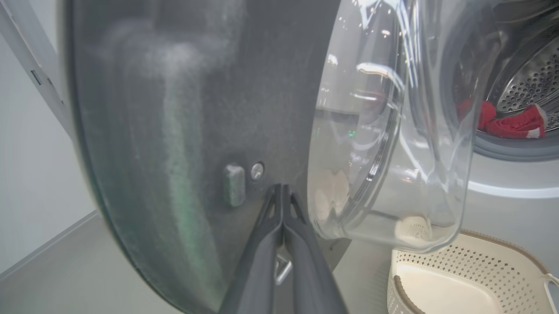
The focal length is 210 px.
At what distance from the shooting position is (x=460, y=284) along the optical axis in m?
0.464

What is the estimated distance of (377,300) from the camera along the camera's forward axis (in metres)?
0.441

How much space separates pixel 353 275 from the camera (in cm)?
48.5

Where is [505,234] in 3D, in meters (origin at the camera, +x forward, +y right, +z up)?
(0.439, 0.491, -0.150)

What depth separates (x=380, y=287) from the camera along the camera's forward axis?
0.461 metres

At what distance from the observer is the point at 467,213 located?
1.480 feet

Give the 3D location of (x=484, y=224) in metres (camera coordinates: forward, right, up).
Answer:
(0.446, 0.447, -0.127)

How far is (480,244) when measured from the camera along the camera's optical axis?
1.398ft

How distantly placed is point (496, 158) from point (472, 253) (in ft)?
0.691

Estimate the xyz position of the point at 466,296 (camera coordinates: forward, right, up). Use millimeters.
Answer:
(444, 409, -287)

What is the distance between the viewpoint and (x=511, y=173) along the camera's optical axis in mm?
381

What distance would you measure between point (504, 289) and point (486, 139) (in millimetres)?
297

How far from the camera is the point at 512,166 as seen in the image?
14.71 inches

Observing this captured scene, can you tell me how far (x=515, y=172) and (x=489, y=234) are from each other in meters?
0.164

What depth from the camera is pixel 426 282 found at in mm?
472
